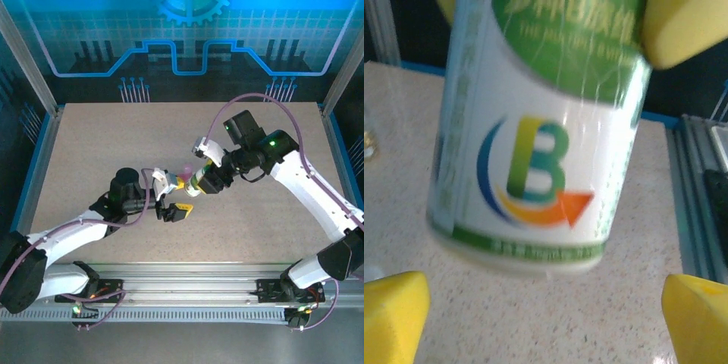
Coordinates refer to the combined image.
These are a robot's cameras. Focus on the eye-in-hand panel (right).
The metal rail seen at (704, 198) lies roughly 17 inches from the fingertips.
